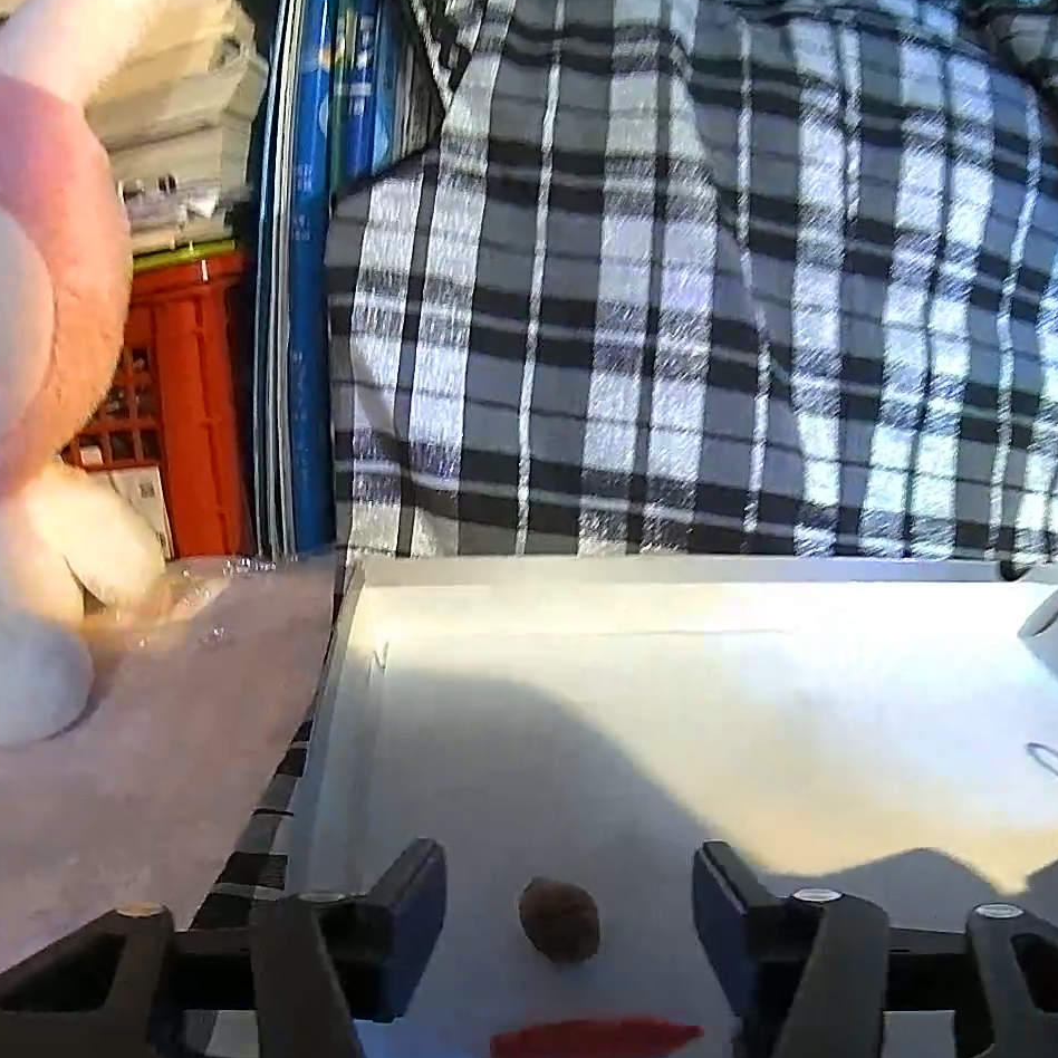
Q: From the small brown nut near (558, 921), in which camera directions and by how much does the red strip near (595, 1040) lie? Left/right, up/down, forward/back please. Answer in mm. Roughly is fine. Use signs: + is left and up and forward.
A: (-8, -21, -23)
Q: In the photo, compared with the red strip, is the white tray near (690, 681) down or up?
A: up
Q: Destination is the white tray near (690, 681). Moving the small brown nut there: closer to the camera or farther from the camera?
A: farther
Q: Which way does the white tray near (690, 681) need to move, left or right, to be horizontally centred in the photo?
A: left
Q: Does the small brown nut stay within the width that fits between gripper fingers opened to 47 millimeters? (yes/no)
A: Yes.
